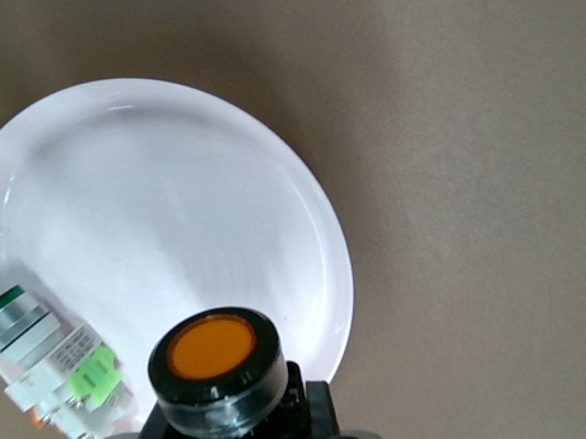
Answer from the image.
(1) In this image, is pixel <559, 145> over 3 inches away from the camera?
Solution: Yep
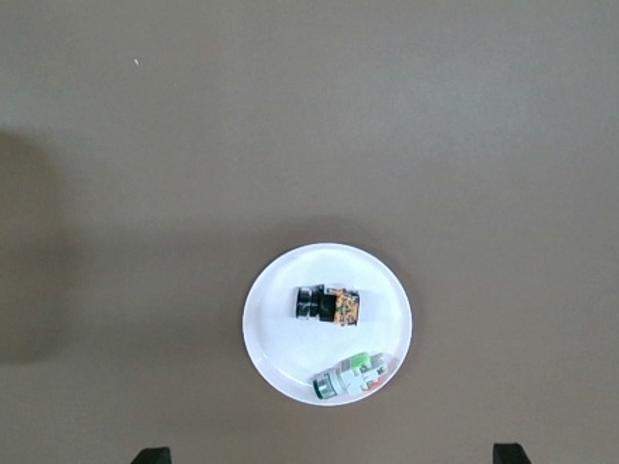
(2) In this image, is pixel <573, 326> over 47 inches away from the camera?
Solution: Nope
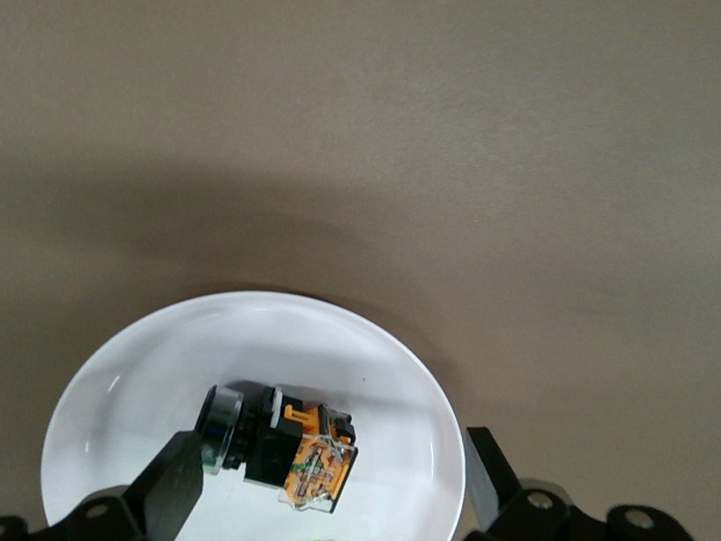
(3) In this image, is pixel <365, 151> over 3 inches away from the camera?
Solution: Yep
